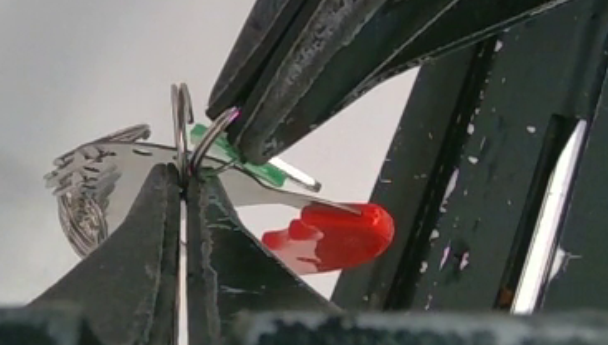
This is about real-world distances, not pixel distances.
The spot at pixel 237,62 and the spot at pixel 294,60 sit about 12 mm from each other.
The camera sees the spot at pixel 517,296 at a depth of 385 mm.
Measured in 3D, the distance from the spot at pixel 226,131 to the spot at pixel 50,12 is 285 mm.
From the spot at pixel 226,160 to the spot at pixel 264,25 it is 44 mm.
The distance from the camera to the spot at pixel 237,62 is 118 mm.
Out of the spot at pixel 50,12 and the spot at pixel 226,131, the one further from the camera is the spot at pixel 50,12.
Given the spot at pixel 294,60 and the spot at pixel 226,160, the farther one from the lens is the spot at pixel 226,160.
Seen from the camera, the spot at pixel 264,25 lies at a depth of 113 mm.
